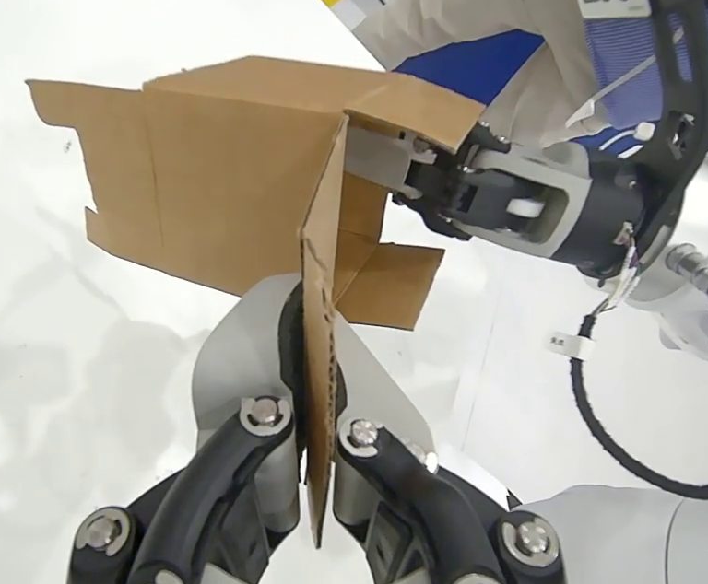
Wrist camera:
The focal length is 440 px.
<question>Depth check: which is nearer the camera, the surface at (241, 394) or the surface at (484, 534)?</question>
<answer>The surface at (484, 534)</answer>
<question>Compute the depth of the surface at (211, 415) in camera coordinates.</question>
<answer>10 centimeters</answer>
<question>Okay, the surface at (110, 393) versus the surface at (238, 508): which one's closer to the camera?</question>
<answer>The surface at (238, 508)</answer>
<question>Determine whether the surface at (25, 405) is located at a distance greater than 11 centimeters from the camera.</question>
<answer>Yes</answer>
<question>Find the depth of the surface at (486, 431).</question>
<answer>161 centimeters</answer>
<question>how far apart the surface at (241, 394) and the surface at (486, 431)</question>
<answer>167 centimeters</answer>
